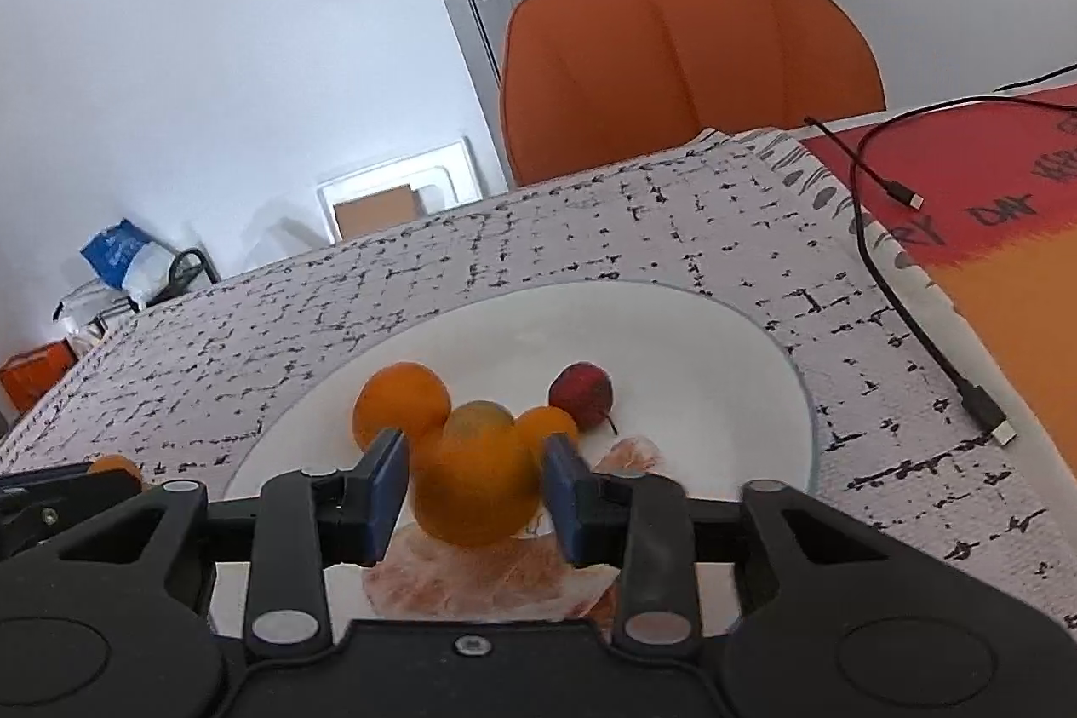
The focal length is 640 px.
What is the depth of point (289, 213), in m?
1.880
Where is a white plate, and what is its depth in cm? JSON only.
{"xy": [699, 381], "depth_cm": 21.3}
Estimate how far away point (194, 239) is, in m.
1.951
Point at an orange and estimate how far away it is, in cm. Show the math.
Pixel: (405, 397)
Edge pixels: (354, 410), (449, 396)
Size in pixels = √((449 - 354)² + (410 - 396)²) = 96 px
Real size ≈ 3.8 cm
Distance from the camera = focal length · real size / size in pixels = 640 · 3.8 / 96 = 25.3 cm
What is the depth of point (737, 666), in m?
0.048
